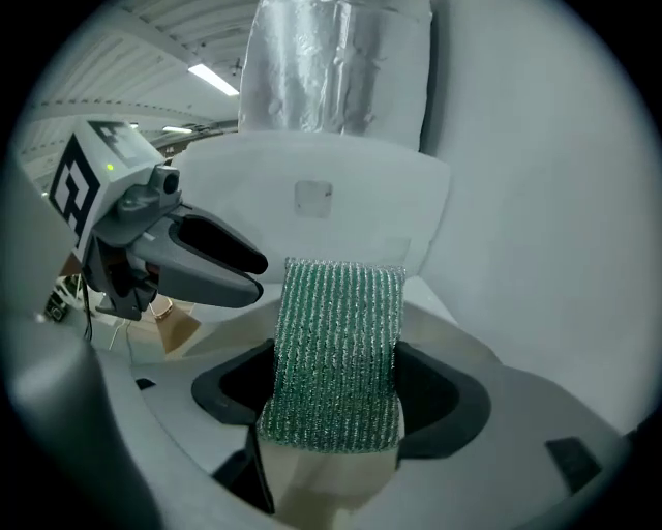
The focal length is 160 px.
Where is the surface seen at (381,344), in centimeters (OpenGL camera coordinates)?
(2.6, -4.2, -7.6)

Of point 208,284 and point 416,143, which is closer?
point 208,284

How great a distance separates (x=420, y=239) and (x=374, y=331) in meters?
0.269

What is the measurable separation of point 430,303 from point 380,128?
1.084 feet

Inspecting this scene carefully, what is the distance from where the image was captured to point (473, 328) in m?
0.179

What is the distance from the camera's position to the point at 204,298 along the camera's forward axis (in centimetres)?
8.8

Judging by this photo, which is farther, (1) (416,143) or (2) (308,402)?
(1) (416,143)

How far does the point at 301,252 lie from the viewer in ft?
0.912

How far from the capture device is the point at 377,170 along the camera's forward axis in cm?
21.5

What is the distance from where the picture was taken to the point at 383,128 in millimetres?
231

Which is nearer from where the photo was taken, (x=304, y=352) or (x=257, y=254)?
(x=304, y=352)

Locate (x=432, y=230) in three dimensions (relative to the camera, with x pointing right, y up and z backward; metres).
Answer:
(0.198, 0.069, -0.273)

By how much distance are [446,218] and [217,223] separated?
1.145ft

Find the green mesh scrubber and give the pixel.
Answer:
(336, 348)

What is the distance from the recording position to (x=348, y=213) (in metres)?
0.248

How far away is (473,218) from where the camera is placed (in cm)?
19.0

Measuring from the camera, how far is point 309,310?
0.087 metres

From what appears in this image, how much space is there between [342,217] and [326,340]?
0.211 metres
